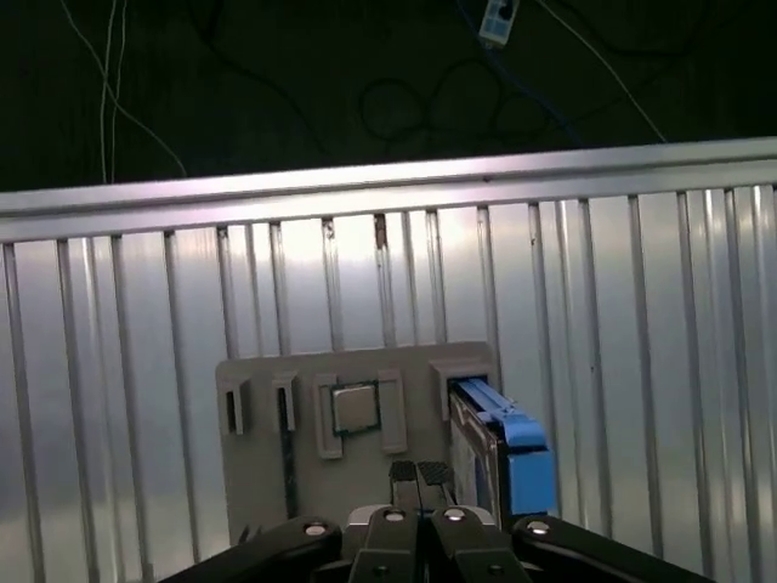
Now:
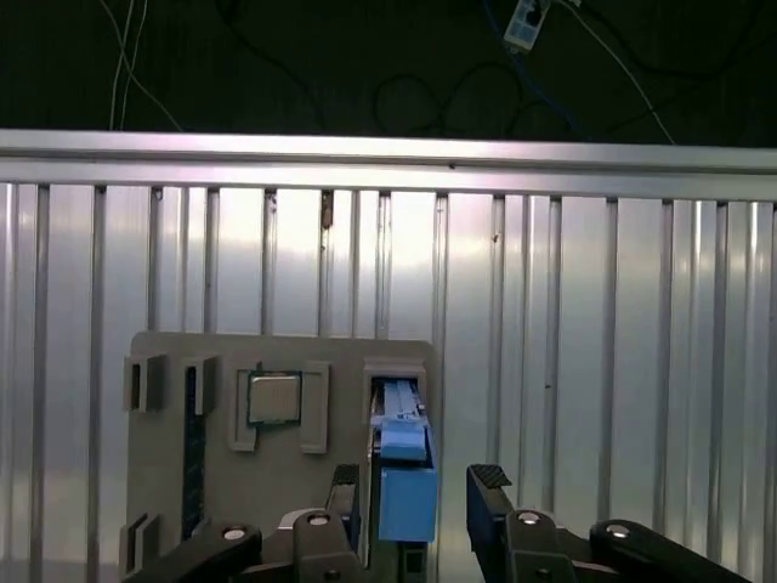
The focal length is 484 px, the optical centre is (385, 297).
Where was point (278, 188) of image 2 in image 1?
[334, 217]
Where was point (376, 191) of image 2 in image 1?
[423, 210]
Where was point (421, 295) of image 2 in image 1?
[474, 300]
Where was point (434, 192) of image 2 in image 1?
[475, 206]
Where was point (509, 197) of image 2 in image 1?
[542, 203]
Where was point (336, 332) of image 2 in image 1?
[401, 341]
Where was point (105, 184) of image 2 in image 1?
[173, 228]
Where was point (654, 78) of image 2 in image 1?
[626, 60]
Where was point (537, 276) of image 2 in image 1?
[574, 272]
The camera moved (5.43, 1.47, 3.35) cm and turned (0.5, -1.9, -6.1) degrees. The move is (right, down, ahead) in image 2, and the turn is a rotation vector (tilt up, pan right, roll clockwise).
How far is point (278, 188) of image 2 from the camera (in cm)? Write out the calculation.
Same point in image 1: (334, 217)
Lens distortion: small
With the camera's turn undone = (334, 217) rotated by (-0.5, 1.9, 6.1) degrees = (359, 217)
Parallax in x = 359 − 278 = 81 px
Pixels from centre = 359 − 385 = -26 px
Depth = (focal length × move right − pixels from centre × move ahead) ÷ parallax = (484 × 5.43 − (-26) × 3.35) ÷ 81 = (2628.12 − (-87.1)) ÷ 81 = 2715.22 ÷ 81 = 33.5 cm
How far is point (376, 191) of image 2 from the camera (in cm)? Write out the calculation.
Same point in image 1: (423, 210)
Lens distortion: small
With the camera's turn undone = (423, 210) rotated by (-0.5, 1.9, 6.1) degrees = (448, 219)
Parallax in x = 448 − 376 = 72 px
Pixels from centre = 448 − 385 = 63 px
Depth = (focal length × move right − pixels from centre × move ahead) ÷ parallax = (484 × 5.43 − 63 × 3.35) ÷ 72 = (2628.12 − 211.05) ÷ 72 = 2417.07 ÷ 72 = 33.6 cm
